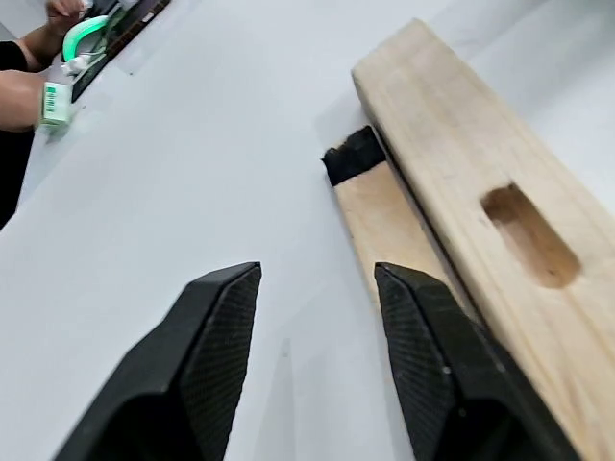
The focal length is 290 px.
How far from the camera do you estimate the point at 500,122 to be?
0.333 feet

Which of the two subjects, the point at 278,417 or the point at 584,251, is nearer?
the point at 584,251

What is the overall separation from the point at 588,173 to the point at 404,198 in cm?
6.1

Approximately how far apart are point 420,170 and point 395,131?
2.4 cm

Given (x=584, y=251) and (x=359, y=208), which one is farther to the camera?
(x=359, y=208)

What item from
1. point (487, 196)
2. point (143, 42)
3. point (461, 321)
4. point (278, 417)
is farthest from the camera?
point (143, 42)

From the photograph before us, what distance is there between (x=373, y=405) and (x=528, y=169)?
0.095 m

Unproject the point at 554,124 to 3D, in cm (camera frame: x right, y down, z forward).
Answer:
(9.2, -4.8, 11.0)

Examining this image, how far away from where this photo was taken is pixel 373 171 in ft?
0.440

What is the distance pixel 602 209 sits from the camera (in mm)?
80

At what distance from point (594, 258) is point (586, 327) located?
19 millimetres

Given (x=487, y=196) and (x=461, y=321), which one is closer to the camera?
(x=461, y=321)

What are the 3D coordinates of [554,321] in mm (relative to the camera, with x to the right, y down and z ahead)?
(62, 18, 75)

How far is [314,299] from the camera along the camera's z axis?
13.4 cm

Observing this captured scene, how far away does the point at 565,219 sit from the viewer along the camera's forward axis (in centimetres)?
8.3

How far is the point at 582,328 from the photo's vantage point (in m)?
0.072

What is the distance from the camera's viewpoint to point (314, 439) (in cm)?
11.2

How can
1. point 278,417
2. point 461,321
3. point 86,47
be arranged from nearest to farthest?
point 461,321
point 278,417
point 86,47

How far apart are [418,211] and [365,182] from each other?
0.029m

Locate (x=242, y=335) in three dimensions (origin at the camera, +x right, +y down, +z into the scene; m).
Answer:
(-0.020, 0.024, 0.084)

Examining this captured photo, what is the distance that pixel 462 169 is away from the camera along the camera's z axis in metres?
0.102

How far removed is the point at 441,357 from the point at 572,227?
6.1cm

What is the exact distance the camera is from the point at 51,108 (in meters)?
0.443
